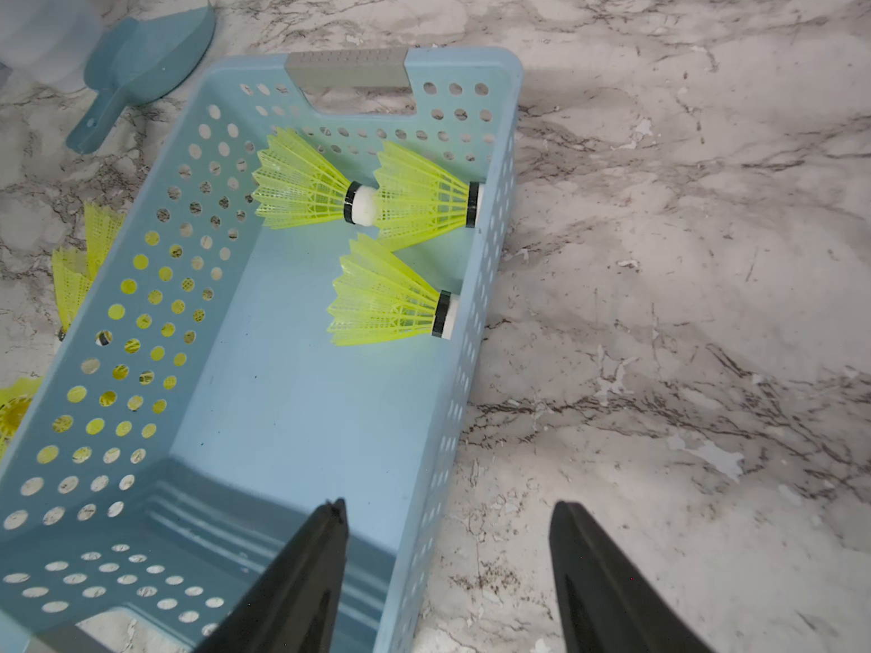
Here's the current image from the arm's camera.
1. Aligning with the shuttlecock seen at <388, 306>. Lateral correction? Vertical correction (cm)? Roughly is fine. Say it as you would aloud.
Left by three centimetres; up by zero centimetres.
2. How far does the camera sit from the shuttlecock seen at <388, 306> (cm)? Roughly is fine. Say it as you would aloud.
Twenty centimetres.
